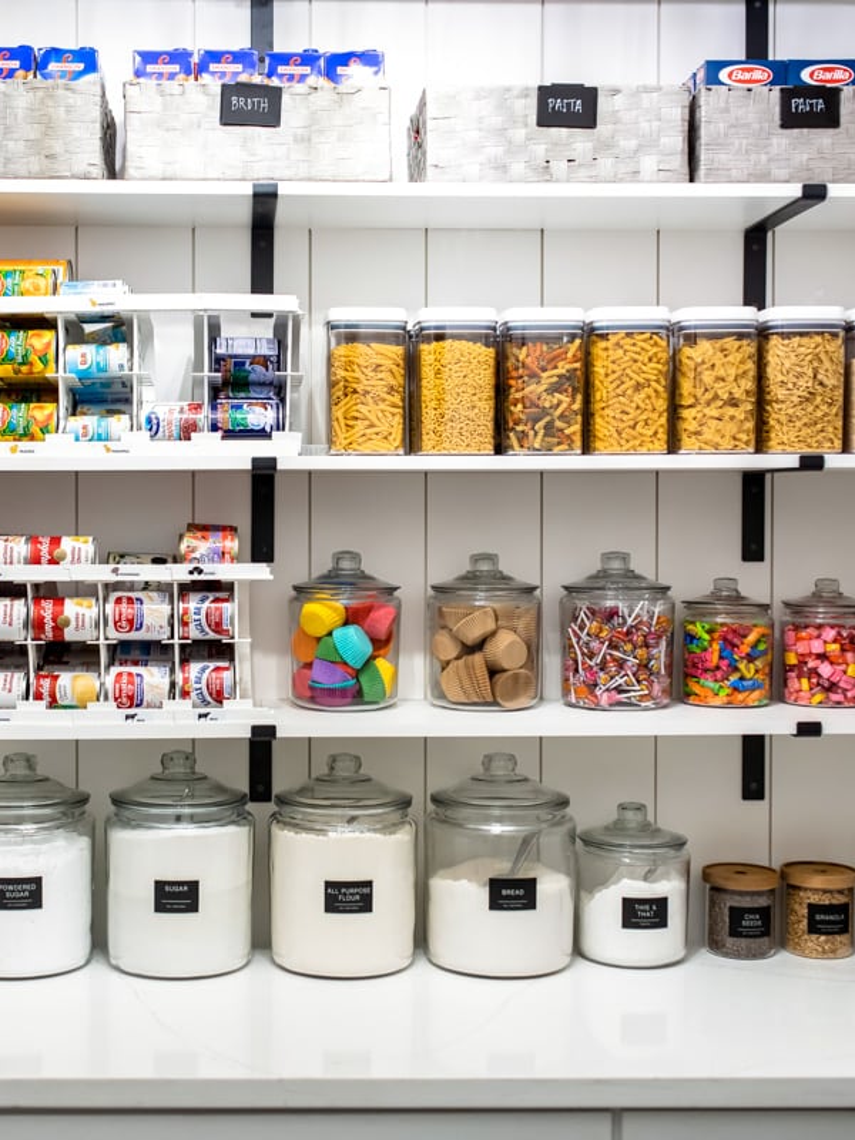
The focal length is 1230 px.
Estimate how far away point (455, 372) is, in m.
1.97
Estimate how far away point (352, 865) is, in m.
1.99
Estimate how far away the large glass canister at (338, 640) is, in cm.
204.9
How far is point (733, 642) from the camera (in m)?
2.08
